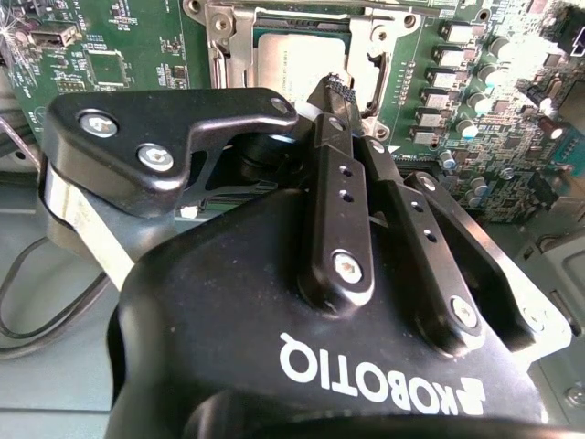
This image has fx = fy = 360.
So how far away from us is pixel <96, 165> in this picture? About 7.7 cm
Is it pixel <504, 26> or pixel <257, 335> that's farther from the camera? Pixel <504, 26>
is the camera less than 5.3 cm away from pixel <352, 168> Nope
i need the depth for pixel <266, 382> About 6.0 cm
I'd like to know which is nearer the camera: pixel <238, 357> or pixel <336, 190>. Pixel <238, 357>
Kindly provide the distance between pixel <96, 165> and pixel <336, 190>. About 5.6 cm
